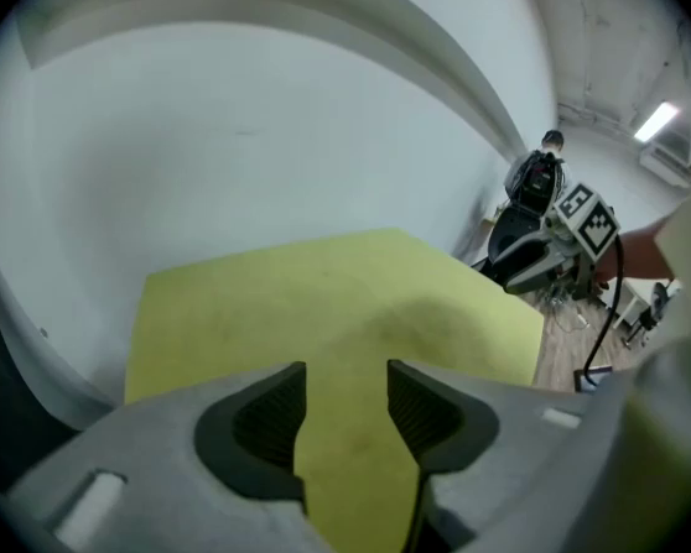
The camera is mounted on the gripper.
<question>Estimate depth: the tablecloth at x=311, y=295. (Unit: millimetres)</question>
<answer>346 mm</answer>
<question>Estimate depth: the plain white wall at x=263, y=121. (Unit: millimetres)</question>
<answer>361 mm</answer>
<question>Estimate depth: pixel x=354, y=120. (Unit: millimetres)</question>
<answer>475 mm</answer>
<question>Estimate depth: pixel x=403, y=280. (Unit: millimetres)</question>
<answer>421 mm</answer>
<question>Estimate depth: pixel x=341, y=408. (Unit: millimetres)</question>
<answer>190 mm</answer>
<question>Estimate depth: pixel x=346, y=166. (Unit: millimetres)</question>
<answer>552 mm</answer>
